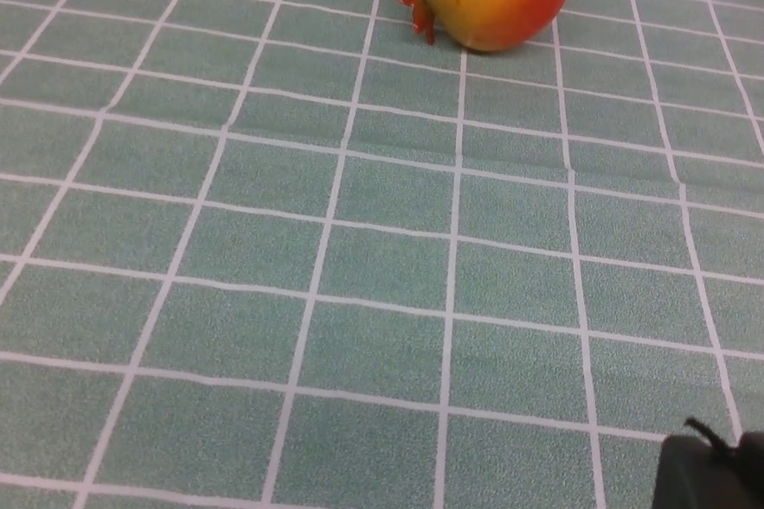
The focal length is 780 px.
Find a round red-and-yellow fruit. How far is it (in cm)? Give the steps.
Position in the image: (493, 9)
Edge pixels: (412, 14), (556, 14)
Size in pixels = 556 - 412 = 144 px
Physical size: about 7.2 cm
Distance from the camera = focal length * physical size / size in pixels = 780 * 7.2 / 144 = 39.0 cm
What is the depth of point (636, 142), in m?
0.367
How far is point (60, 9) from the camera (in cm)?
37.3
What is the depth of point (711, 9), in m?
0.476
